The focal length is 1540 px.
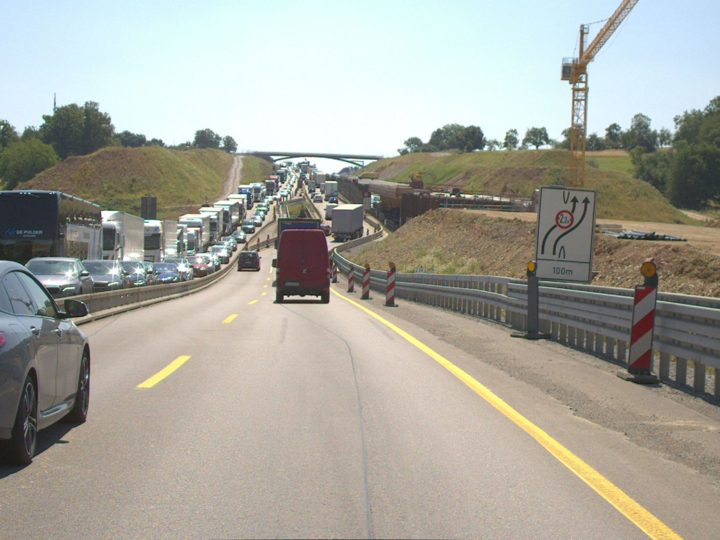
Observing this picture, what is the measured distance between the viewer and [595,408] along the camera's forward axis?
15.3 m

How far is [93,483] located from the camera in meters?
9.80

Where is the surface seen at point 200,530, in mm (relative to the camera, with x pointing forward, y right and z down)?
(8318, -862, 1400)

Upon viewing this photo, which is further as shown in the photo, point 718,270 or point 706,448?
point 718,270

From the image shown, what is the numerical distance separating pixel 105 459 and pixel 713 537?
4.56m

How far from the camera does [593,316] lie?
26.5m

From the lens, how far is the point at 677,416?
14849 mm

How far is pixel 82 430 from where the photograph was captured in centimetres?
1237

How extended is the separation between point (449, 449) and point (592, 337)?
15.4 m

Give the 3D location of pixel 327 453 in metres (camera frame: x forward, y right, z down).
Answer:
(11.42, -0.24, 1.35)

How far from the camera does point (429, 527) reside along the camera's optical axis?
8395 mm

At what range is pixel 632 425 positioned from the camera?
1390 centimetres

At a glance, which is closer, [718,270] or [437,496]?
[437,496]

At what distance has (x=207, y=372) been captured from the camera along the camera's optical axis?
18776mm

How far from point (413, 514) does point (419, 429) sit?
13.7 ft

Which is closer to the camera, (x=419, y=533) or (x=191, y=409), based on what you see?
(x=419, y=533)

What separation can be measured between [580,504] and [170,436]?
4.06 m

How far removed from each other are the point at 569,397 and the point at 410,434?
421 cm

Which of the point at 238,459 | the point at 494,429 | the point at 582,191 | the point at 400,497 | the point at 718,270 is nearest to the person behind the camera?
the point at 400,497

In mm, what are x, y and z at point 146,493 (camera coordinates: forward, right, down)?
(9597, -1335, 1385)

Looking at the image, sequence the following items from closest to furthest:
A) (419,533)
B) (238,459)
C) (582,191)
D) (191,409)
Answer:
(419,533), (238,459), (191,409), (582,191)

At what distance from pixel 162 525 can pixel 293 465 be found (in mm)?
2621

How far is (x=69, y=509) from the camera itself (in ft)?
29.1
